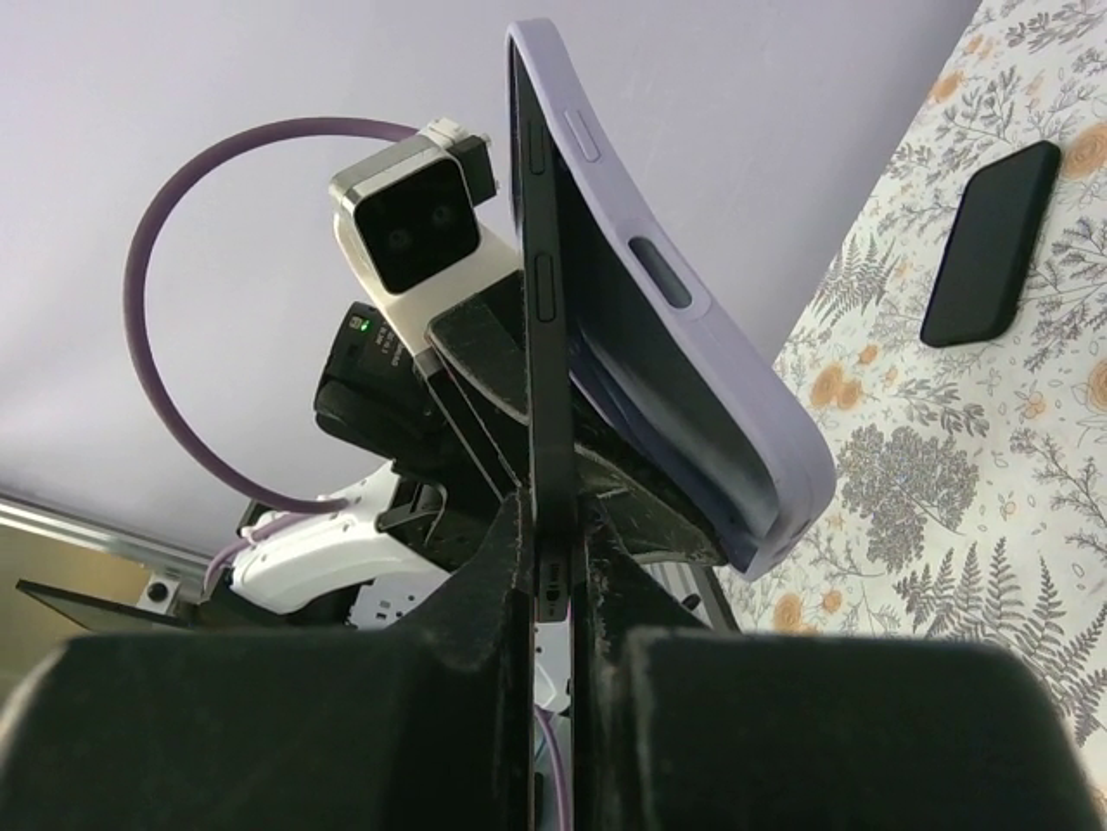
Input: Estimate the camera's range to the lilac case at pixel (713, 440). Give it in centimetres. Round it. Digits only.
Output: 17
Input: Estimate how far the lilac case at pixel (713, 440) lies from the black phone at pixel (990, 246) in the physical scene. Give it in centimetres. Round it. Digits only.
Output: 44
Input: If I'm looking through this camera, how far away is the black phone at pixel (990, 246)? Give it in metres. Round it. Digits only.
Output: 0.49
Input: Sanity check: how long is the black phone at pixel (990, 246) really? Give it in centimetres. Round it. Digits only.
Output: 15
